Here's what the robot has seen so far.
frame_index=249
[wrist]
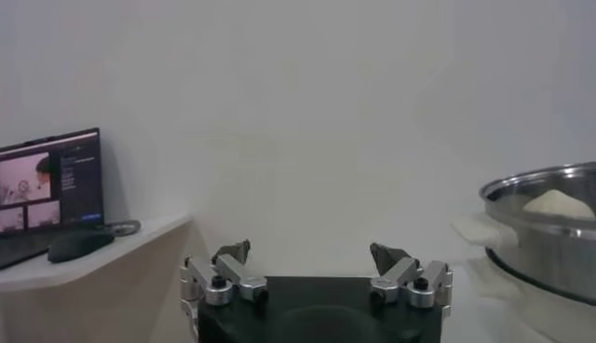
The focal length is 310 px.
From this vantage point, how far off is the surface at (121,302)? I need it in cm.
86.0
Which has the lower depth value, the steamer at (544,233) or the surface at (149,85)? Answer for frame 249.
steamer at (544,233)
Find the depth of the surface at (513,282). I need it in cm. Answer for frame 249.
31.5
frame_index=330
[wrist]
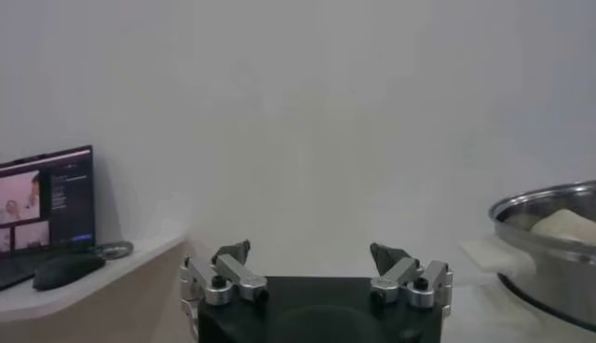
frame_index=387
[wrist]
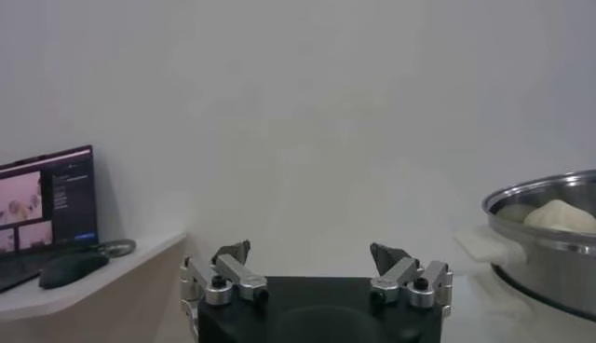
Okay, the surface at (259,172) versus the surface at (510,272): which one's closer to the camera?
surface at (510,272)
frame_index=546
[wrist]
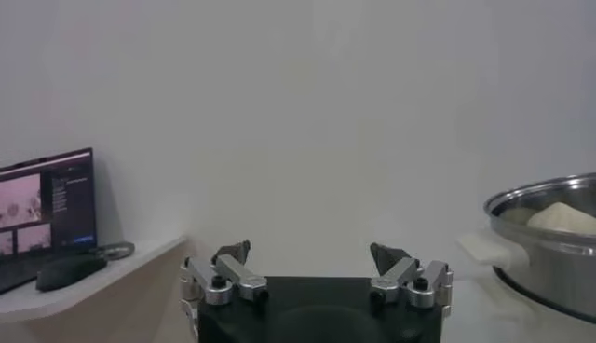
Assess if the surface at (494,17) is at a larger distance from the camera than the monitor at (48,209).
no
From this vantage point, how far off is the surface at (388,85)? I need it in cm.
67.5
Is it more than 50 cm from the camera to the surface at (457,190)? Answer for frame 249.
yes
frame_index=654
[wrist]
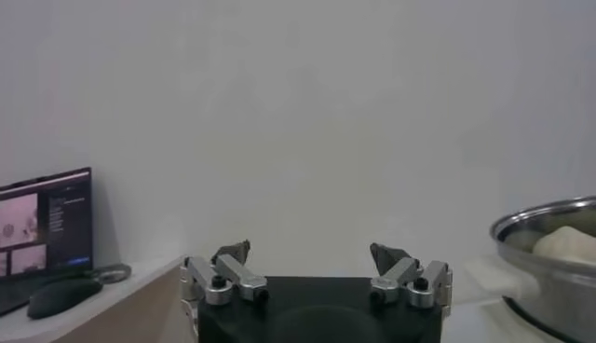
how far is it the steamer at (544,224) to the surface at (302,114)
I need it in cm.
48.3
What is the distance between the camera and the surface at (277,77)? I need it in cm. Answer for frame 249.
71.8
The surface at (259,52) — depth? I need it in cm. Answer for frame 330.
70.9
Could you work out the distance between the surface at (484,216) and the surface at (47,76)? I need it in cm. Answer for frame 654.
112.9
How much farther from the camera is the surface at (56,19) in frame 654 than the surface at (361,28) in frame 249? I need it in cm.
11.6
